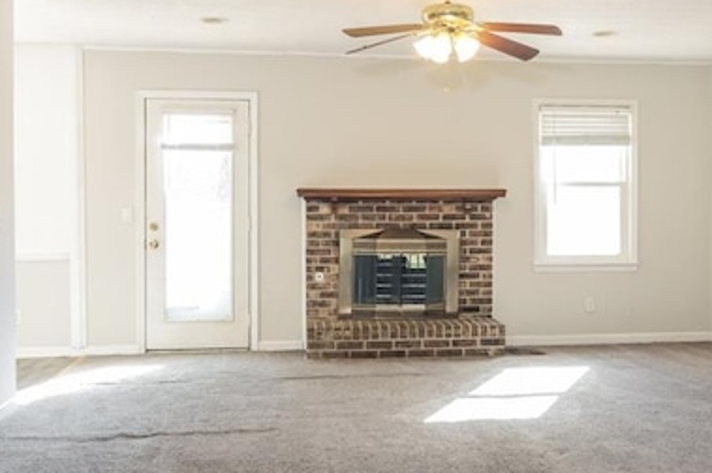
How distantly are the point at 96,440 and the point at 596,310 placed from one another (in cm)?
424

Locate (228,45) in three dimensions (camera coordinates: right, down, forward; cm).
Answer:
(-99, -149, 626)

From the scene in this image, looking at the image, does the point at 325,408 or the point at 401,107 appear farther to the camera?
the point at 401,107

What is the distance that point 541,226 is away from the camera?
664 cm

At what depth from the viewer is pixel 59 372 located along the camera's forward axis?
227 inches

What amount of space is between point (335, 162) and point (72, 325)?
244 centimetres

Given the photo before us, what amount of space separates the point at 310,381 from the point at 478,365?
128 centimetres

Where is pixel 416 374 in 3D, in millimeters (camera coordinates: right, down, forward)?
(419, 950, 5440)

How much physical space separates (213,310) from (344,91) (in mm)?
2085

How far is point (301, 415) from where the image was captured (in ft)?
14.5

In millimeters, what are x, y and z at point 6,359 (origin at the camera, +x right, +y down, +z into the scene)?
(-1969, 696, 4691)

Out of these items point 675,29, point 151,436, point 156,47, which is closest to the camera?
point 151,436

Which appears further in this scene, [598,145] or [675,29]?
[598,145]

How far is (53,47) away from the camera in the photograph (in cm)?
638

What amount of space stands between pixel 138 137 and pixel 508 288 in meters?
3.25

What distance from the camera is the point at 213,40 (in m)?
6.07

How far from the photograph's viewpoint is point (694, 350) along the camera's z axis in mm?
6214

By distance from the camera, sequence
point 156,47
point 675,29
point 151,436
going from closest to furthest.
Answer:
point 151,436 → point 675,29 → point 156,47

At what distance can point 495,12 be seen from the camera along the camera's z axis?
5029 millimetres

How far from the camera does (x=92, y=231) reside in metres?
6.44

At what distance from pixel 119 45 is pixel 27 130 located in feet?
3.20

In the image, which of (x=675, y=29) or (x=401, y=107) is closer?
(x=675, y=29)

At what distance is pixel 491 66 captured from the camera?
656 cm
